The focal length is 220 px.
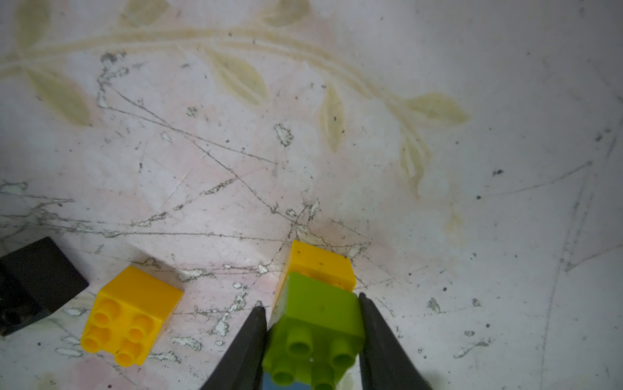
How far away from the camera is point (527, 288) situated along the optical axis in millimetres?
123

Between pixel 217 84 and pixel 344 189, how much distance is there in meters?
0.072

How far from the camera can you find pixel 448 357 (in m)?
0.136

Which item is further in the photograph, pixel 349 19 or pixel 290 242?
pixel 290 242

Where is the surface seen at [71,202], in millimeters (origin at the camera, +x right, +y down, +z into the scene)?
(-116, 4, 107)

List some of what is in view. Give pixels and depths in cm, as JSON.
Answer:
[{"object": "loose yellow brick", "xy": [131, 314], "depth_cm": 10.2}]

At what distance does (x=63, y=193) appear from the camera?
106 millimetres

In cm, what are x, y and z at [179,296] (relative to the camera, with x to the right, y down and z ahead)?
(-7.0, 5.2, 11.8)

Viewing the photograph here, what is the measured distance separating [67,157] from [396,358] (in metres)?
0.156

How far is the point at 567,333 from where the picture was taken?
0.433 feet

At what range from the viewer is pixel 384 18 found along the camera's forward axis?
88 millimetres

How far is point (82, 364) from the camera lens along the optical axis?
135mm

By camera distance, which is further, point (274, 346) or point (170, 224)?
point (170, 224)

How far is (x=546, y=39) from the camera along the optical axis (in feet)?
0.296

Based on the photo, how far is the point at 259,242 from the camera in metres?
0.114

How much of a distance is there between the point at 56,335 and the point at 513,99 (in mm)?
269

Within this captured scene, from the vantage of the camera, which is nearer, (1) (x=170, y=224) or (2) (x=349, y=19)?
(2) (x=349, y=19)

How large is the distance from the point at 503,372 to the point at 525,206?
0.350ft
